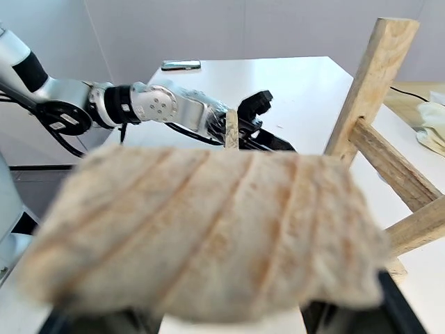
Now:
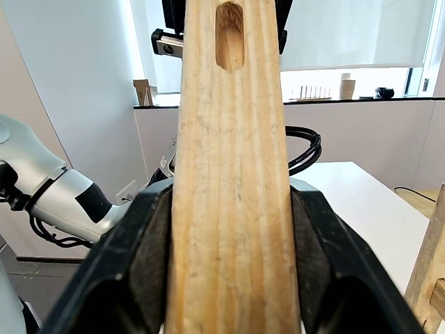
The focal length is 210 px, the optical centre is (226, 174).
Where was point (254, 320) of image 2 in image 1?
out of view
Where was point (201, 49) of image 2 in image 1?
out of view
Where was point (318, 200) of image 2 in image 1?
on the gripper
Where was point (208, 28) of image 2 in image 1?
out of view
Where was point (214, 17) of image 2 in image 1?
out of view
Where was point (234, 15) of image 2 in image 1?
out of view
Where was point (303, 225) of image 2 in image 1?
on the gripper
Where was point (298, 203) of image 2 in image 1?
on the gripper
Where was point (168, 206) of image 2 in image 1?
on the gripper
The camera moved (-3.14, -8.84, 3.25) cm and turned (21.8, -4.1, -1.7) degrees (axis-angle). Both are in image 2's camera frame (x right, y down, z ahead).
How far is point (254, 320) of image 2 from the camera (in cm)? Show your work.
Match in image 1: out of view, so can't triangulate
Estimated depth: about 6.3 cm
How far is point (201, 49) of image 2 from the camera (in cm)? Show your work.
Match in image 1: out of view, so can't triangulate
Estimated depth: about 8.7 cm
